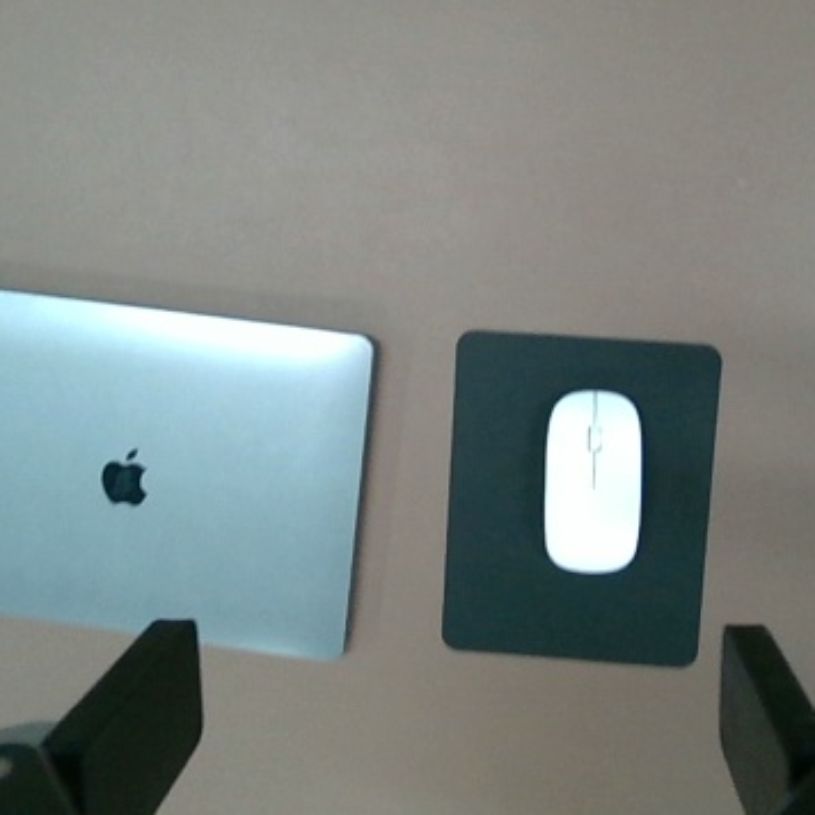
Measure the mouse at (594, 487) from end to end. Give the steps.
Physical size ≈ 11.4 cm
Endpoints: (594, 390), (594, 573)
Apparent size = 573 - 390 = 183 px
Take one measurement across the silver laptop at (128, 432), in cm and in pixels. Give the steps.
Physical size ≈ 21.1 cm
Endpoints: (104, 627), (144, 309)
Apparent size = √((144 - 104)² + (627 - 309)²) = 321 px
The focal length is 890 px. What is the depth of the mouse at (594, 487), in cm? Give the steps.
Depth = focal length · physical size / apparent size = 890 · 11.4 / 183 = 55.4 cm
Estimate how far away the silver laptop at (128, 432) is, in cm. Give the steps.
Depth = focal length · physical size / apparent size = 890 · 21.1 / 321 = 58.5 cm
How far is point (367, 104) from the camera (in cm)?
54.7
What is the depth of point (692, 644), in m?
0.57
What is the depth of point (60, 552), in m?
0.57
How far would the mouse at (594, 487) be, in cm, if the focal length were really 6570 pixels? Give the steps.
Depth = focal length · physical size / apparent size = 6570 · 11.4 / 183 = 409.3 cm
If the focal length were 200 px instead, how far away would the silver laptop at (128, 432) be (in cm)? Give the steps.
Depth = focal length · physical size / apparent size = 200 · 21.1 / 321 = 13.1 cm
